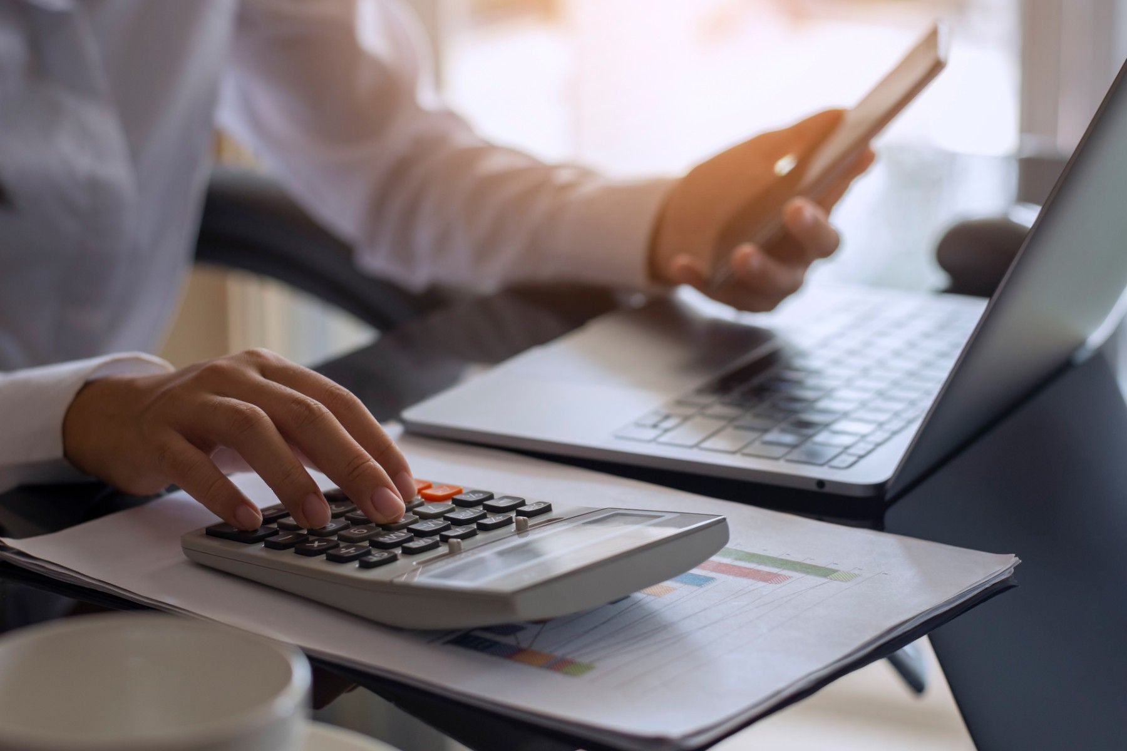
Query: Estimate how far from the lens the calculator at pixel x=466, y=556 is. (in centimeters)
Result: 54.4
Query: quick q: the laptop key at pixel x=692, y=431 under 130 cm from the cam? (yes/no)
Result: yes
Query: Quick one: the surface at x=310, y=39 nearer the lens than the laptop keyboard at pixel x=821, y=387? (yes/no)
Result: no
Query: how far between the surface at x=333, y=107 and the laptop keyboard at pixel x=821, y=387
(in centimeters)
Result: 50.8
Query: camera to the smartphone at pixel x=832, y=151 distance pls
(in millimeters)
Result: 836
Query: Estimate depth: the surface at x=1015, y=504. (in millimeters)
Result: 633
